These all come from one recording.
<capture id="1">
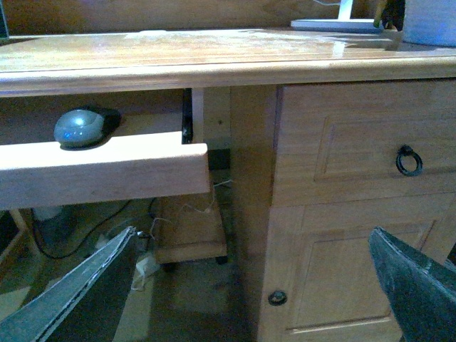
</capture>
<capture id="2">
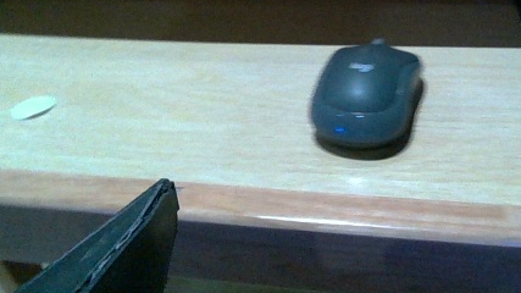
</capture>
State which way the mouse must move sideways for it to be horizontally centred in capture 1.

right

